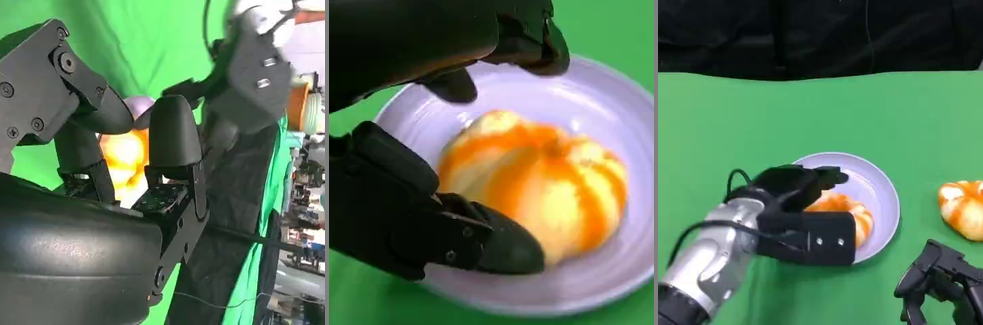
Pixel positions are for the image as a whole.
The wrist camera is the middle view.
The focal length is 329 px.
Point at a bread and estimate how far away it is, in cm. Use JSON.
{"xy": [542, 180], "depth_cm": 16.3}
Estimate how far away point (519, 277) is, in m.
0.163
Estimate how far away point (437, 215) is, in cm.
9.6
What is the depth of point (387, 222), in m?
0.089
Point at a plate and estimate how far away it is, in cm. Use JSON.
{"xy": [650, 146], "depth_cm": 22.3}
